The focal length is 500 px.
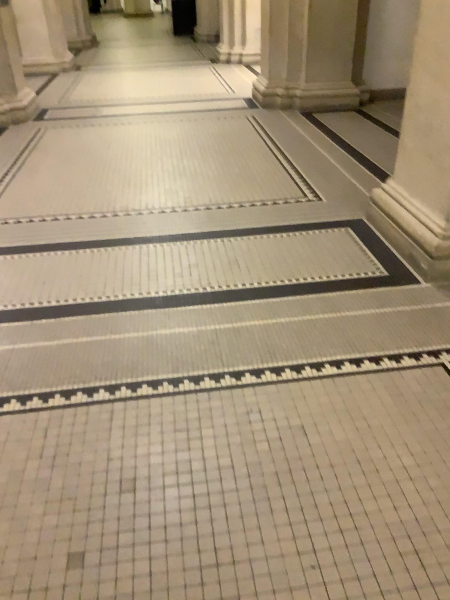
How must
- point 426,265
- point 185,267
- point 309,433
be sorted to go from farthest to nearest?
1. point 185,267
2. point 426,265
3. point 309,433

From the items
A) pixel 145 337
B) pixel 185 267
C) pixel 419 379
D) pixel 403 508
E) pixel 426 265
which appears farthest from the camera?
pixel 185 267

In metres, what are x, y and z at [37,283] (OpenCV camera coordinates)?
(-0.97, -0.05, 2.61)

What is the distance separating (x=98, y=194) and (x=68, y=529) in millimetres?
2733

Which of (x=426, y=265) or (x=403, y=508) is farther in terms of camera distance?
(x=426, y=265)

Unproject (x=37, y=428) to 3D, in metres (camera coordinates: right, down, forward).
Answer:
(-0.65, 0.47, 1.74)

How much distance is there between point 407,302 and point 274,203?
1390 mm

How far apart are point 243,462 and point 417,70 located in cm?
215

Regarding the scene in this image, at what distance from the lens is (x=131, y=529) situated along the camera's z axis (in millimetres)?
1404

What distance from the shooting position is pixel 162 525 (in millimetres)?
1413

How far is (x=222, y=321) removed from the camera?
2.27 meters

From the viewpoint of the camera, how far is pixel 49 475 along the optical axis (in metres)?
1.57

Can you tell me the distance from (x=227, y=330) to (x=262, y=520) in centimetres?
92

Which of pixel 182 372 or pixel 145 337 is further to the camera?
pixel 145 337

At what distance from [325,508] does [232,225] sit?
80.0 inches

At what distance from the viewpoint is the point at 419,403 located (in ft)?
5.89

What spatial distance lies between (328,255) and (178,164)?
78.8 inches

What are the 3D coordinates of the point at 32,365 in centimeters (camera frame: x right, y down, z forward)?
(-77, 29, 204)

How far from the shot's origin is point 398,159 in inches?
110

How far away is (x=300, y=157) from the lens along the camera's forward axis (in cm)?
437

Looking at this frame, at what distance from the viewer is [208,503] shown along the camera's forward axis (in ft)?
4.82

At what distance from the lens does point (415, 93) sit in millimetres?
2596

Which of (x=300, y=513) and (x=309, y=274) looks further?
(x=309, y=274)
